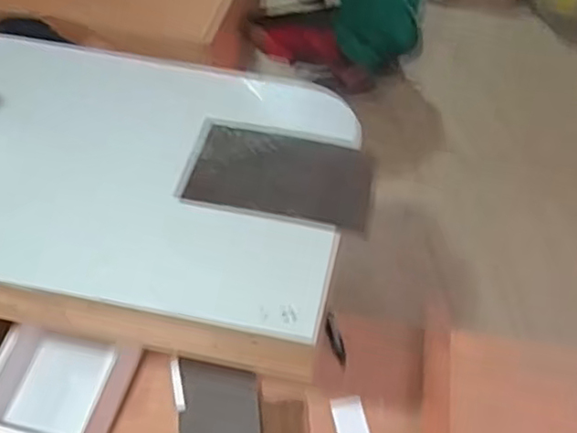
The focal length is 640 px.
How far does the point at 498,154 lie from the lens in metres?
2.49

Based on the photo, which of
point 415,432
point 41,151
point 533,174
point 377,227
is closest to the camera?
point 41,151

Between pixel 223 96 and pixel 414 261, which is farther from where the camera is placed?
pixel 414 261

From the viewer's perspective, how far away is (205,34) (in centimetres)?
223.9

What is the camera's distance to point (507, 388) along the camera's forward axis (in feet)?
5.18

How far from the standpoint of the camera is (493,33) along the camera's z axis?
253.3 cm

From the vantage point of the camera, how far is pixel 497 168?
2.47 m

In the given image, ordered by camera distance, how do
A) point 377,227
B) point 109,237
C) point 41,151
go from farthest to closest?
1. point 377,227
2. point 109,237
3. point 41,151

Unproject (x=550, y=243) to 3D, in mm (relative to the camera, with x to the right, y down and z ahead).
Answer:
(938, 97, 2251)

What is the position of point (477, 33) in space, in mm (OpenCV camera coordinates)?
(759, -731, 2568)

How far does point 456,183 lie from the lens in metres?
2.52

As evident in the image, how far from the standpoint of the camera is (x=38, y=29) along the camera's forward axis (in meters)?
1.57

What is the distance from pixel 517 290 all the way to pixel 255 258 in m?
1.16

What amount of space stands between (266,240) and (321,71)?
1552mm

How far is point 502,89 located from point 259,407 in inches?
64.54

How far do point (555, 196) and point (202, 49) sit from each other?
1384 millimetres

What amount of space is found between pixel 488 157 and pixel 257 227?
1.50 metres

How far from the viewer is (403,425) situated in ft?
5.04

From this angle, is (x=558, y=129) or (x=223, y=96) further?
(x=558, y=129)

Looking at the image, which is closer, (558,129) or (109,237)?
(109,237)

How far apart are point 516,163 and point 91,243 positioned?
1771 millimetres

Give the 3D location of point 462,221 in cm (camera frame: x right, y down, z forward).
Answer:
(65.4, 2.0, 237.5)

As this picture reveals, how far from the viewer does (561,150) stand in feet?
7.89
